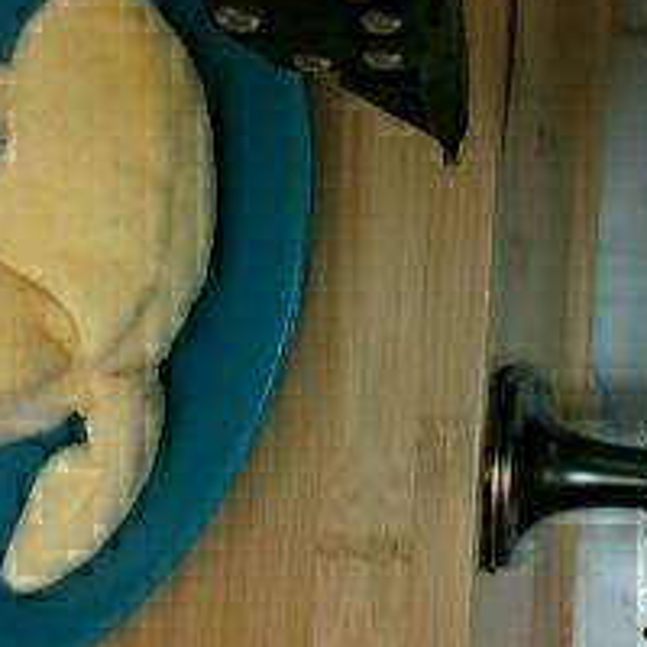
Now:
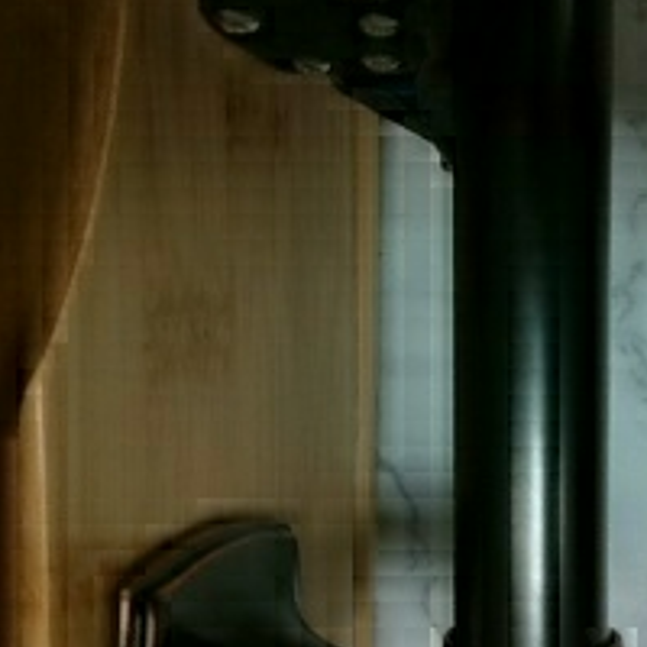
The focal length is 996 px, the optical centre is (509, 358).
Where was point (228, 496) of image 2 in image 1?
[541, 352]
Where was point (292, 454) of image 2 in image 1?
[561, 339]
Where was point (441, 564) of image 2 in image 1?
[628, 432]
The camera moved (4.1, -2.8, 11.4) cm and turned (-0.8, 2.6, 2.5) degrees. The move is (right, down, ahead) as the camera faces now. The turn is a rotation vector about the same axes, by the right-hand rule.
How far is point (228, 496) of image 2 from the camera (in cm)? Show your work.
Match in image 1: (541, 352)
Lens distortion: small
With the camera's turn undone = (541, 352) rotated by (0.8, -2.6, -2.5) degrees = (495, 338)
Shift in x = 495 - 228 = 267 px
Pixels from centre = 495 - 509 = -14 px
Depth = (focal length * move right - pixels from centre * move ahead) / shift = (996 * 4.1 - (-14) * 11.4) / 267 = (4083.6 - (-159.6)) / 267 = 4243.2 / 267 = 15.9 cm
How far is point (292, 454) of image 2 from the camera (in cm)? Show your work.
Match in image 1: (561, 339)
Lens distortion: small
With the camera's turn undone = (561, 339) rotated by (0.8, -2.6, -2.5) degrees = (515, 324)
Shift in x = 515 - 292 = 223 px
Pixels from centre = 515 - 509 = 6 px
Depth = (focal length * move right - pixels from centre * move ahead) / shift = (996 * 4.1 - 6 * 11.4) / 223 = (4083.6 - 68.4) / 223 = 4015.2 / 223 = 18.0 cm
